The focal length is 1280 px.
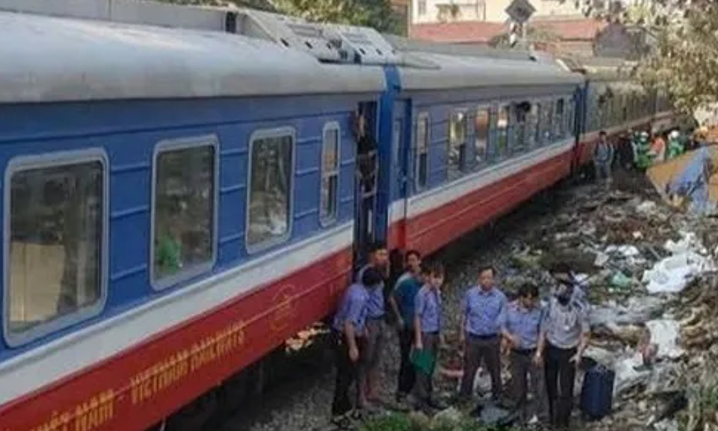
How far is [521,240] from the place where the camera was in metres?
21.1

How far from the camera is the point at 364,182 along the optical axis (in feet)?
40.3

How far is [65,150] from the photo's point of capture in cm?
625

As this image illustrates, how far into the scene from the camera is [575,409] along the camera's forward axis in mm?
11120

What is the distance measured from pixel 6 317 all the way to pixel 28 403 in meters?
0.47

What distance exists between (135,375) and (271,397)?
413cm

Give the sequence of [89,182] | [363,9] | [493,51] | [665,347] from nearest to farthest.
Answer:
[89,182], [665,347], [493,51], [363,9]

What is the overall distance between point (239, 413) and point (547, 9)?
66402 millimetres

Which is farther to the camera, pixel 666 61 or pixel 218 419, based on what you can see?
pixel 666 61

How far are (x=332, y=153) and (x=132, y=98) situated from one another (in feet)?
14.1

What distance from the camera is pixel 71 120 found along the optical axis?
6294mm

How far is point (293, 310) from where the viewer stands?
10151mm

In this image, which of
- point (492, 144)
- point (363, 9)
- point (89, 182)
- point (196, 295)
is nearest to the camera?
point (89, 182)

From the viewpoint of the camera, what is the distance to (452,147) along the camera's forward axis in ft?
52.2

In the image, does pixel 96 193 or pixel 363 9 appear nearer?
pixel 96 193

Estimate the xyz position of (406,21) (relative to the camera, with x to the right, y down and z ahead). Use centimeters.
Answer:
(219, -896, 5887)

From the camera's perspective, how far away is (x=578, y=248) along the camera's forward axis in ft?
64.1

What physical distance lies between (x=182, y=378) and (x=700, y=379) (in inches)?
181

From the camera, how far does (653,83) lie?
629 inches

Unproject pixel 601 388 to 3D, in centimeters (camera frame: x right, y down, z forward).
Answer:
(205, 146, 1079)

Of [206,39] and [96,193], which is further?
[206,39]

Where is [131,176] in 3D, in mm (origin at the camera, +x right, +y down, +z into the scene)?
(-1249, -211, 7024)

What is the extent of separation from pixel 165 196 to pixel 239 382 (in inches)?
128
